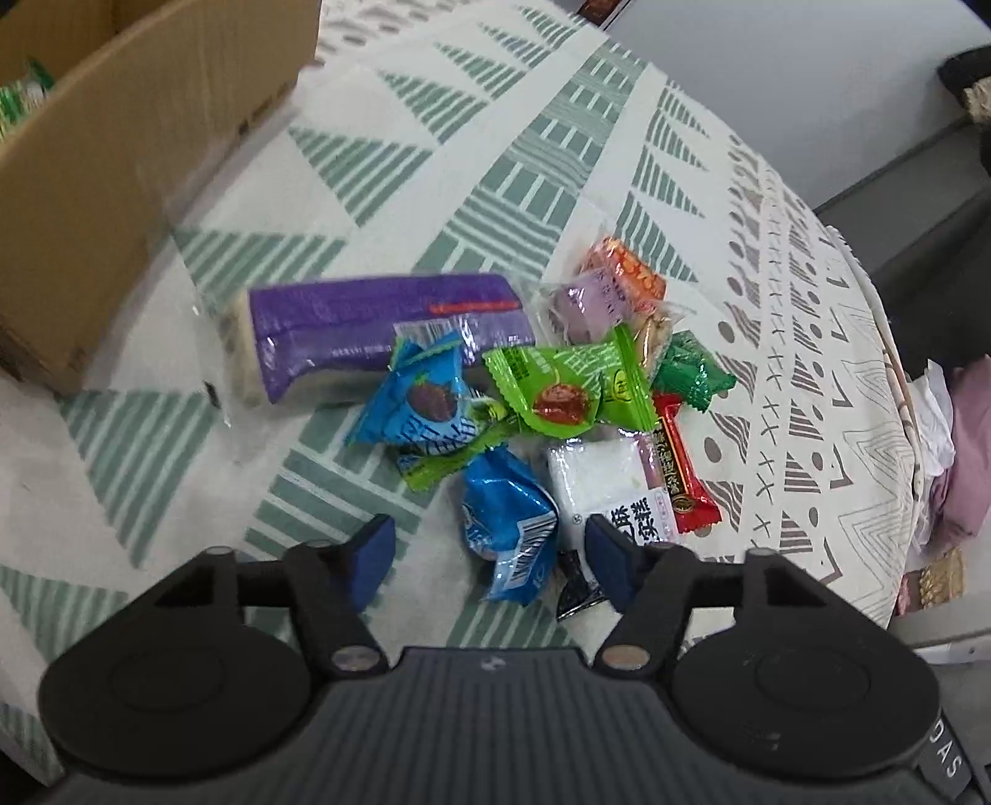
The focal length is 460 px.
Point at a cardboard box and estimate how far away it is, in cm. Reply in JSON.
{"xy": [160, 85], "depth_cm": 8.1}
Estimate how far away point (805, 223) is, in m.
0.41
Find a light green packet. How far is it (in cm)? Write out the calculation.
Position in the image: (562, 389)
Endpoints: (562, 347), (579, 433)
Apparent size = √((579 - 562)² + (433 - 347)²) = 88 px
True size ≈ 3.1 cm
Distance = focal length × true size / apparent size = 460 × 3.1 / 88 = 16.2 cm
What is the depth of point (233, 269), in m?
0.15
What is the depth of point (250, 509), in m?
0.14
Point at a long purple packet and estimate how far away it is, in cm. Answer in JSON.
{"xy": [318, 334], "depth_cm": 13.7}
